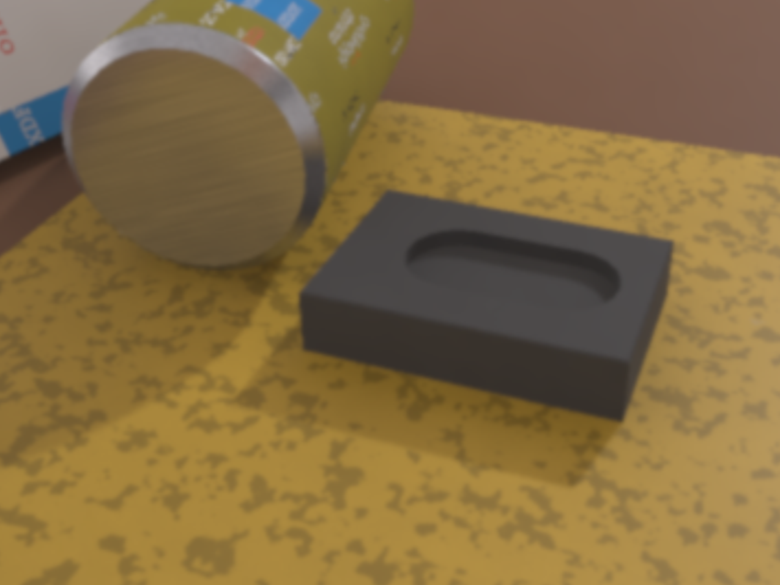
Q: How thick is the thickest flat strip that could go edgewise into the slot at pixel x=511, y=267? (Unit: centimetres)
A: 3 centimeters
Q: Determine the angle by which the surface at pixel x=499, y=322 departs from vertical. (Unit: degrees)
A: 89°
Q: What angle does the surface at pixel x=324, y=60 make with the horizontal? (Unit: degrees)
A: 58°
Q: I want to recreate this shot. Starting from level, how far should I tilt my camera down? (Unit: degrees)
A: 34°
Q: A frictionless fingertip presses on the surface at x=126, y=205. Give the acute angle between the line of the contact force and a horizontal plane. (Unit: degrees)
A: 0°
